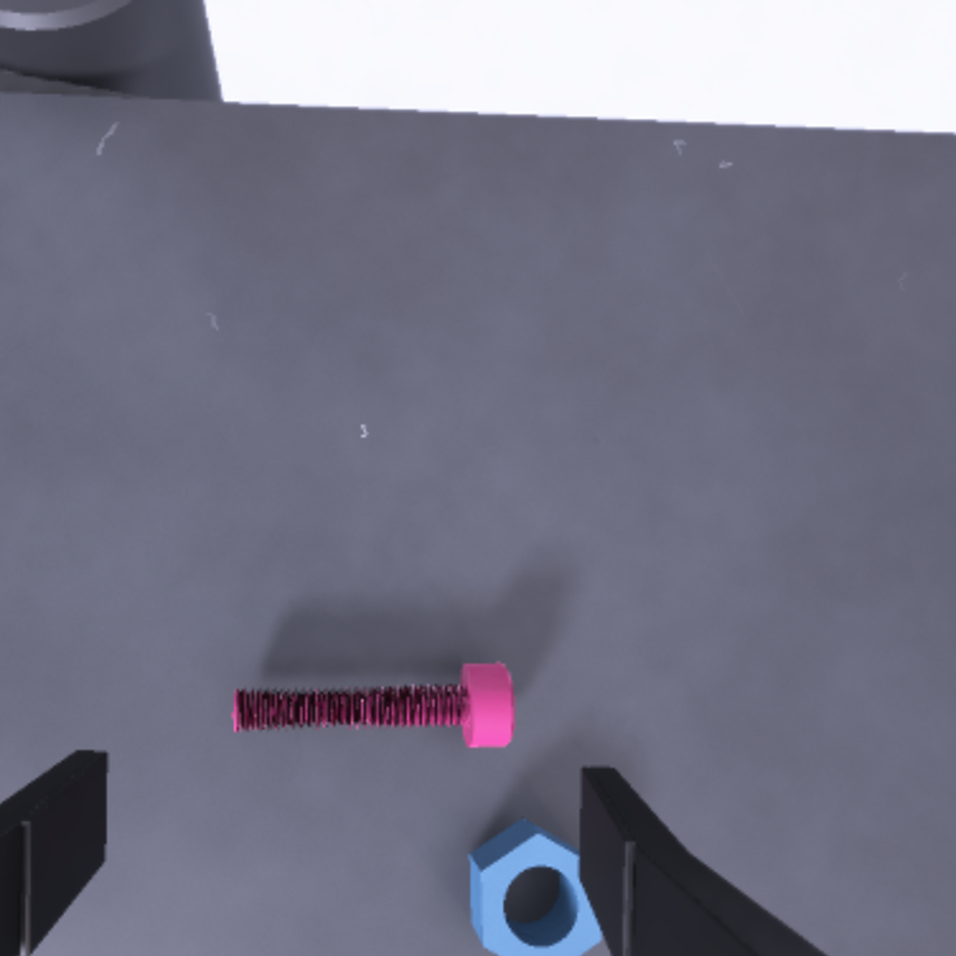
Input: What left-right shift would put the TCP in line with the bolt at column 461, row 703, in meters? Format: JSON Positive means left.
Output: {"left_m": -0.025}
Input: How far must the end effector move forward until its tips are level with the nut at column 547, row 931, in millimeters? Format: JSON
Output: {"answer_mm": 91}
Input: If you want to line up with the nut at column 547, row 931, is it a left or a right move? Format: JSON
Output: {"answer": "right"}
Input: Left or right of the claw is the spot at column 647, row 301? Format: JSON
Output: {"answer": "right"}
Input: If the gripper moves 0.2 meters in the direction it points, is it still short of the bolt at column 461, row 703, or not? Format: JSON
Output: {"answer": false}
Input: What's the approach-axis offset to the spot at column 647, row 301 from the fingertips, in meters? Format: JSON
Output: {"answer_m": 0.136}
